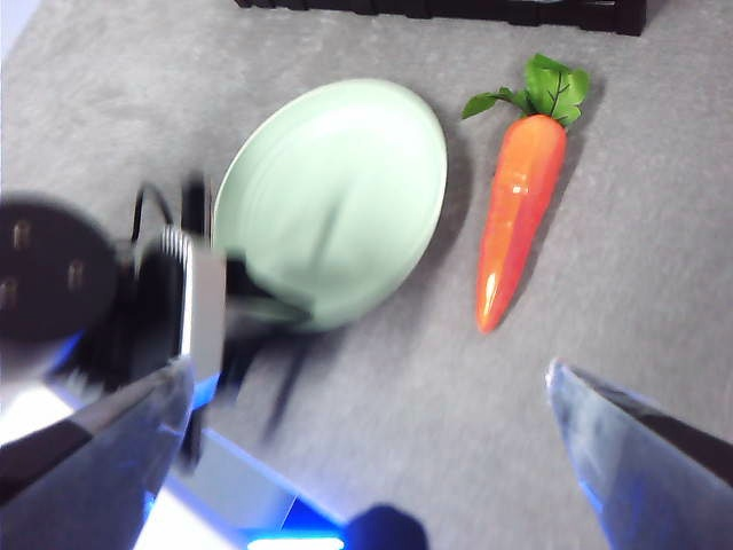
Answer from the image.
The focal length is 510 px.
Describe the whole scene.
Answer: A robot's workspace with a grey surface is seen from above. Two items lie near the middle, with part of a black object at the top edge. Dark, blurred robot parts are on the left, gripper fingers show at the lower corners, and there is a bright blue glow near the bottom.
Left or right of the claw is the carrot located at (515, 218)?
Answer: right
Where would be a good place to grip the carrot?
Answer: Around its orange body
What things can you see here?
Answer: A pale green plate, an orange carrot with green leaves, part of a black object at the top, and some robot parts.
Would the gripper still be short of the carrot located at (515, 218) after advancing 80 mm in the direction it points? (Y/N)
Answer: Y
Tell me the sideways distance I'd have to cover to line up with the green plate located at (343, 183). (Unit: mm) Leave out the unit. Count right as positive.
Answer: -26
